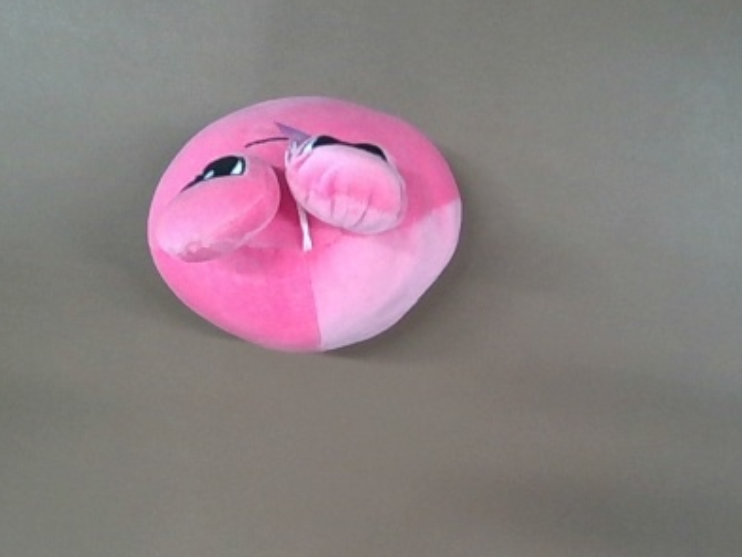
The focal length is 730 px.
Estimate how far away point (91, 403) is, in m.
0.55
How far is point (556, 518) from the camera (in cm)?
57.6
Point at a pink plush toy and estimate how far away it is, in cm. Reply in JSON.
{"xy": [304, 218], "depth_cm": 35.5}
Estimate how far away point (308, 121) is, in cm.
38.3
